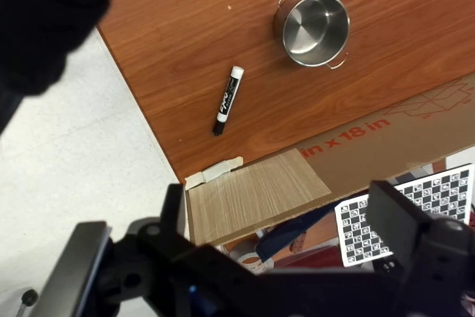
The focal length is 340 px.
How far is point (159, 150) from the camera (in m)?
1.468
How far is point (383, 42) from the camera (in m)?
0.555
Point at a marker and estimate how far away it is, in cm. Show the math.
Location: (228, 99)
Edge pixels: (216, 135), (239, 67)
Size in the image = √((239 - 216)² + (135 - 67)²) = 72 px
Actual size ≈ 12.4 cm
Depth = focal length × actual size / size in the image = 340 × 12.4 / 72 = 58.6 cm
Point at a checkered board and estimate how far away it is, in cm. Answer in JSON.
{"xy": [357, 228], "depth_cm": 68.3}
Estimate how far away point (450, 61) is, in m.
0.578
